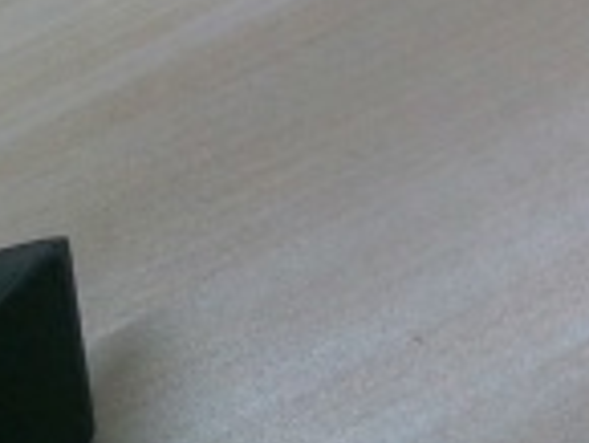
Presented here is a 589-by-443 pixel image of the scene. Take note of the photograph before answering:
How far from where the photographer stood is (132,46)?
134 mm

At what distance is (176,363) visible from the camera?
0.113 meters

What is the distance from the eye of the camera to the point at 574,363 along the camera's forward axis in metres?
0.106

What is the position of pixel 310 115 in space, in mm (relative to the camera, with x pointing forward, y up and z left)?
(125, 15, -3)

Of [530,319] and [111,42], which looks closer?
[530,319]

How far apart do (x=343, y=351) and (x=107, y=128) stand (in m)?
0.047

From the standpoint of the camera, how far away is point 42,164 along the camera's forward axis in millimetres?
128

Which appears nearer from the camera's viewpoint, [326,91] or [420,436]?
[420,436]

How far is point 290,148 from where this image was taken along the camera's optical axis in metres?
0.123

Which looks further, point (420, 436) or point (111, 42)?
point (111, 42)

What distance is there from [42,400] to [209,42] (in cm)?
6.5

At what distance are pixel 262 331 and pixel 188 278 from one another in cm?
1.2

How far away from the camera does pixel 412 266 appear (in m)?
0.114

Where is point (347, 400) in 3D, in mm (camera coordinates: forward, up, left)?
(108, -22, -7)

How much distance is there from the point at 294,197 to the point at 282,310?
0.016 meters

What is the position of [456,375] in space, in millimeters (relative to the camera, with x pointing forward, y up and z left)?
(107, -19, -20)

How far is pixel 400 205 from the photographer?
4.63 inches

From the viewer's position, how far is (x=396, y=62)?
0.126 meters

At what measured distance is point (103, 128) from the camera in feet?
0.423
